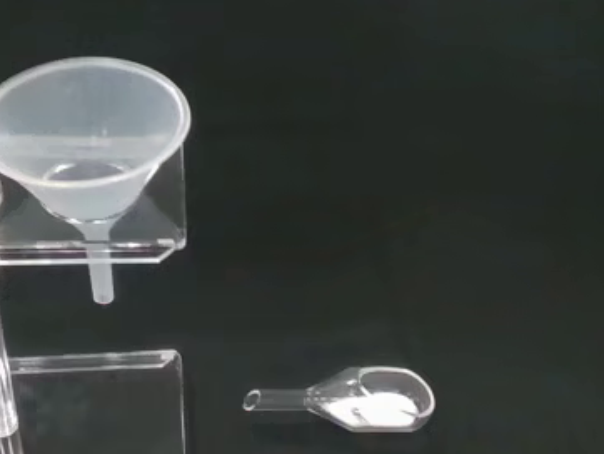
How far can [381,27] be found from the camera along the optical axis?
89.0 centimetres

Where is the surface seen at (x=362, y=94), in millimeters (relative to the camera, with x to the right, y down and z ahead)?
(49, -106, 815)

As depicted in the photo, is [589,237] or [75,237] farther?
[589,237]

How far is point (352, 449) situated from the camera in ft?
1.870

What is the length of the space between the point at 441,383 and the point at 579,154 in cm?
25.5

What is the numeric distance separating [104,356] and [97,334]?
0.064 ft

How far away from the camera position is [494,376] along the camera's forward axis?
61.5 cm

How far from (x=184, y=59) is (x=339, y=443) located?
1.264 ft

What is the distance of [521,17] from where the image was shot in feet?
3.006

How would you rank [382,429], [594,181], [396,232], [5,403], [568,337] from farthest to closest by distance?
[594,181]
[396,232]
[568,337]
[382,429]
[5,403]

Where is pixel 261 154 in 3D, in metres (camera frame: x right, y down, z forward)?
(-0.030, -0.054, 0.750)

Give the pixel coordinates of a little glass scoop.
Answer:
[344, 399]

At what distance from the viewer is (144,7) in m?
0.886

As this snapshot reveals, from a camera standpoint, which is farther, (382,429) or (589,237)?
(589,237)

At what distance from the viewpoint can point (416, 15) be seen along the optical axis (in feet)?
2.976

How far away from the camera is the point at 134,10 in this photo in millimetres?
883

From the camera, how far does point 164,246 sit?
0.427 metres

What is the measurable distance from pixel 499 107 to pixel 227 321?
0.312 m
